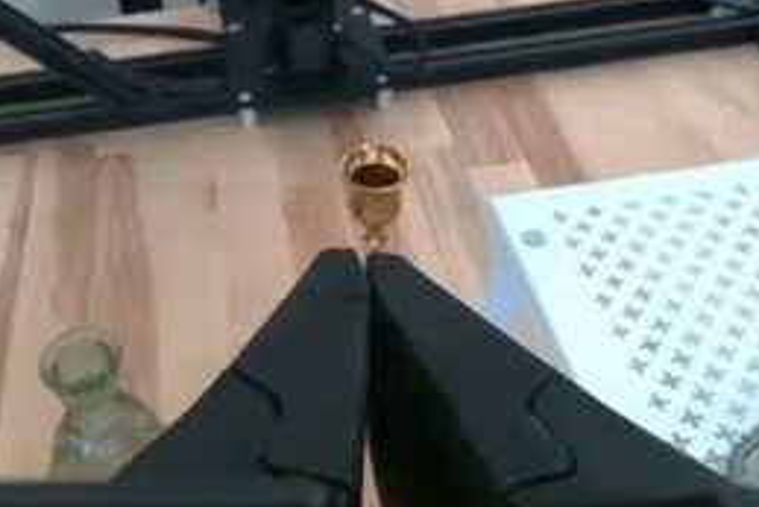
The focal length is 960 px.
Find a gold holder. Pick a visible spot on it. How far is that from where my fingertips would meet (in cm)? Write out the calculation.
Where the fingertips would meet: pixel (368, 291), depth ~ 10.9 cm
Gold holder: pixel (373, 168), depth ~ 44.0 cm
Forward = object depth - fingertip depth = 44.0 - 10.9 = 33.1 cm
Right of the fingertips ~ 3.4 cm
Down from the fingertips ~ 0.0 cm
Total distance = sqrt(forward**2 + right**2 + down**2) = sqrt(33.1**2 + 3.4**2 + 0.0**2) = 33.3 cm
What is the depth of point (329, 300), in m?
0.09
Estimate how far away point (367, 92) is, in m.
0.75
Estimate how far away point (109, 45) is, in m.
0.85
